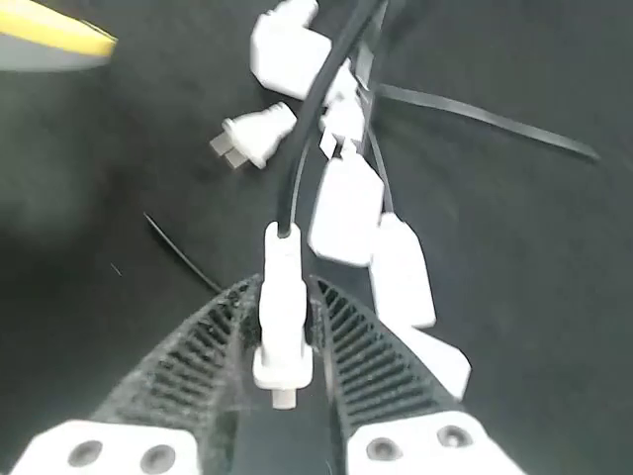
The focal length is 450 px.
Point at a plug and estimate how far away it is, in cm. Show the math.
Position in the image: (282, 361)
Opposite edges: (282, 238), (282, 409)
Span in the image = 409 − 238 = 171 px
Real span ≈ 4.7 cm
Depth = focal length × real span / span in the image = 450 × 4.7 / 171 = 12.4 cm
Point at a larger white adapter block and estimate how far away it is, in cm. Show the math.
Position in the image: (348, 207)
Opposite edges: (337, 260), (359, 155)
Span in the image = √((359 − 337)² + (260 − 155)²) = 107 px
Real span ≈ 5.9 cm
Depth = focal length × real span / span in the image = 450 × 5.9 / 107 = 24.8 cm
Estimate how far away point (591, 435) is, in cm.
25.2
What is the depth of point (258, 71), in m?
0.25
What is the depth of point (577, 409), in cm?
25.4
